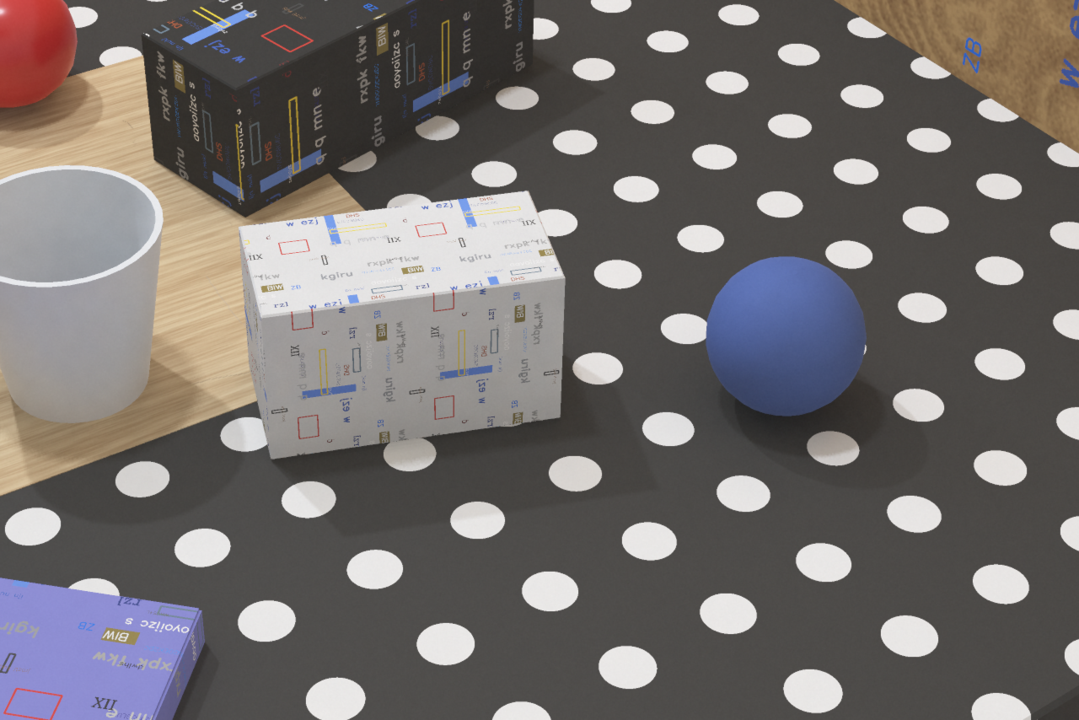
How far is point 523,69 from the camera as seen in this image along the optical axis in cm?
117.4

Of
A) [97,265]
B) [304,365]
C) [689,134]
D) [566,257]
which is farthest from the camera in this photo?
[689,134]

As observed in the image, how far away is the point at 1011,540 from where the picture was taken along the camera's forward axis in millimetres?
908

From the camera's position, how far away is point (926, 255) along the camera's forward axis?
1.055 m

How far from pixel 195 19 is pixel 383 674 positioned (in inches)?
14.53

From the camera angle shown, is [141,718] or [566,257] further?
[566,257]

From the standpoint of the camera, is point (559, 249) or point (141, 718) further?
point (559, 249)

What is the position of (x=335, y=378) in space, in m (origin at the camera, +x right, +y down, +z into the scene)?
(-0.082, 0.007, 0.915)

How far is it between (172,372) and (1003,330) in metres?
0.366

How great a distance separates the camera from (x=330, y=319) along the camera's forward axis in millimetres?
896

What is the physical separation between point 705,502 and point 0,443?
0.955ft

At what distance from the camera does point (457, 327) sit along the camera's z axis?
91.4 cm

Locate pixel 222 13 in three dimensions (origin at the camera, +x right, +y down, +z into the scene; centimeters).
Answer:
(-14.9, -16.3, 107.2)

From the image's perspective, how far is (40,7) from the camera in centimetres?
110.3

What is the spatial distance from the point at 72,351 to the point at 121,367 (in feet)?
0.089

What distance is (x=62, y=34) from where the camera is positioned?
3.643 feet

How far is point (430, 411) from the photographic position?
0.939 metres

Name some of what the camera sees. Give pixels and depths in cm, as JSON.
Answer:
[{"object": "box", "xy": [402, 323], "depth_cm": 90.6}, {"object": "cup", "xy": [85, 321], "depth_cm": 90.8}]
